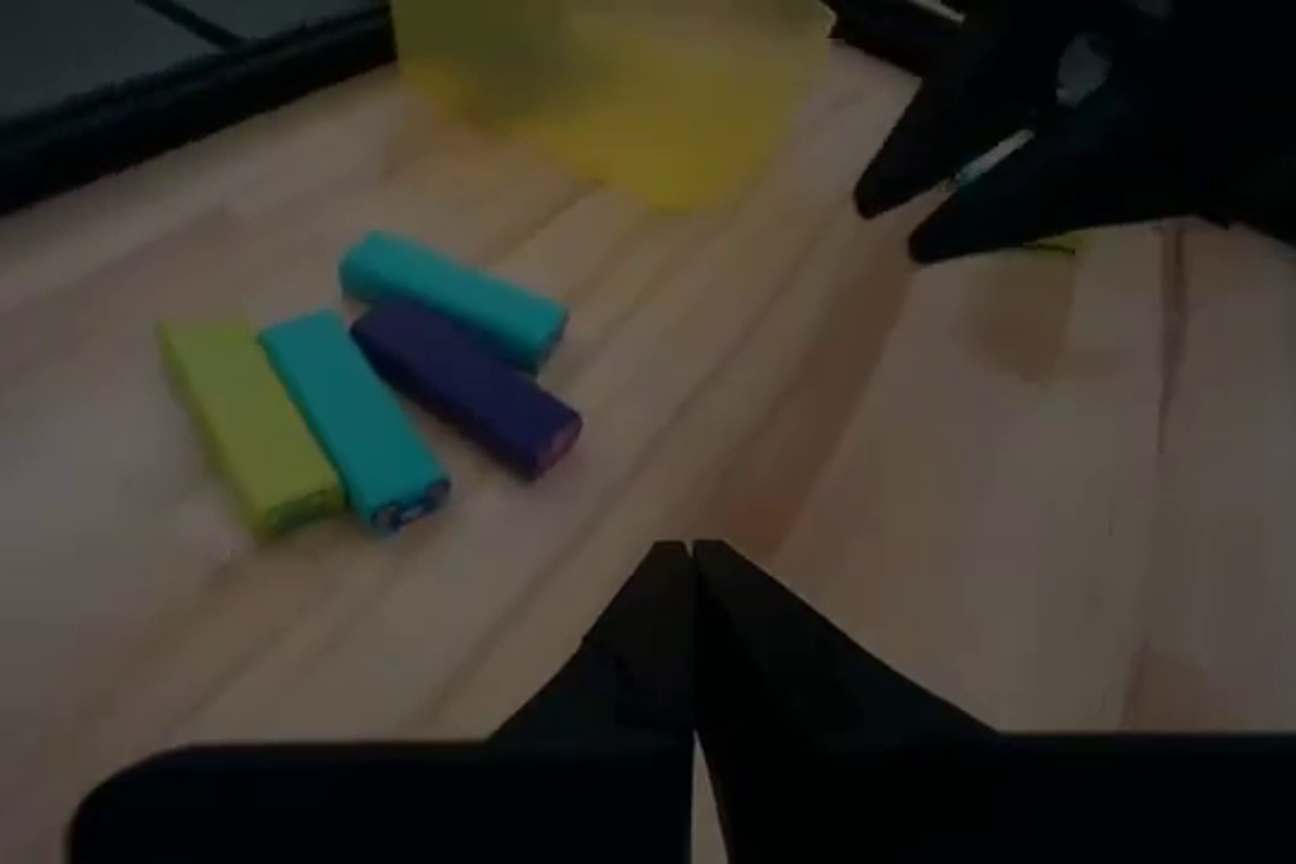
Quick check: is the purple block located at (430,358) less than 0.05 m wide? yes
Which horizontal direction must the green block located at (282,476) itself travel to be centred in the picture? right
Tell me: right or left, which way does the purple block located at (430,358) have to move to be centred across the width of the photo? right
